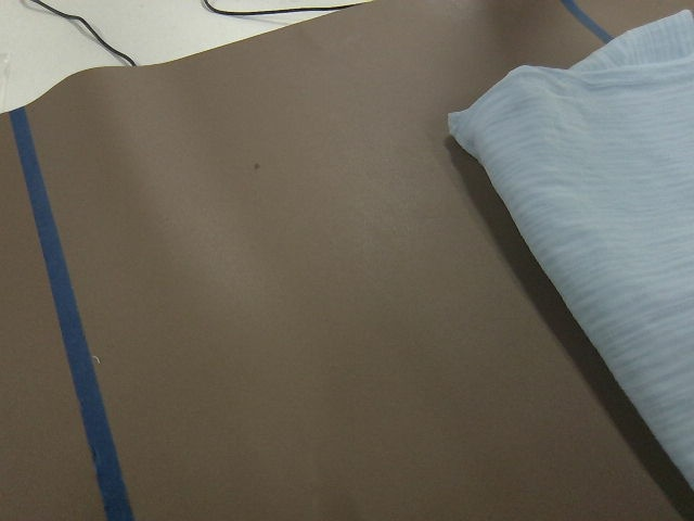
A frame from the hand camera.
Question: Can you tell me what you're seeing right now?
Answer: I see a brown surface marked with strips of tape, with a folded piece of fabric on the right and thin black cords on a white area at the top.

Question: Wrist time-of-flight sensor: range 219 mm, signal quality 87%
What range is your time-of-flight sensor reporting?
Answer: It is reporting a range of 219 mm.

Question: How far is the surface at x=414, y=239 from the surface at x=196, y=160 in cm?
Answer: 14.0cm

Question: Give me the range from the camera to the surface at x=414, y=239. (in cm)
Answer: 27.8cm

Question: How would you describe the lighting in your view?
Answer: Rather dim and uneven

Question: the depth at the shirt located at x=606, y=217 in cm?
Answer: 28.6cm

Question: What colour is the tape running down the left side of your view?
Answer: The tape is blue.

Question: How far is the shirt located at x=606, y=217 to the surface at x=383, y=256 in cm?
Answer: 13.0cm

